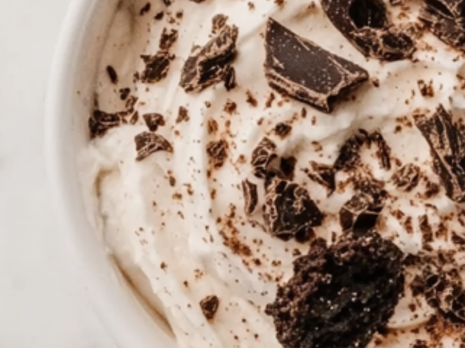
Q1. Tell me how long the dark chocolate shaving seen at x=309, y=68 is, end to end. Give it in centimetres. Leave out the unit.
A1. 1.3

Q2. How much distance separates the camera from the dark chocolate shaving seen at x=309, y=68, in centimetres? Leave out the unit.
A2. 27.3

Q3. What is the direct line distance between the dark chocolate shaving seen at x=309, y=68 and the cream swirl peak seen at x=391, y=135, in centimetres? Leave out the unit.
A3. 1.5

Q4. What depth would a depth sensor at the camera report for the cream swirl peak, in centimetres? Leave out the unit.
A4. 28.0

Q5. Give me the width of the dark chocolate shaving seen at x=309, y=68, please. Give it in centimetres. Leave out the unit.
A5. 0.7

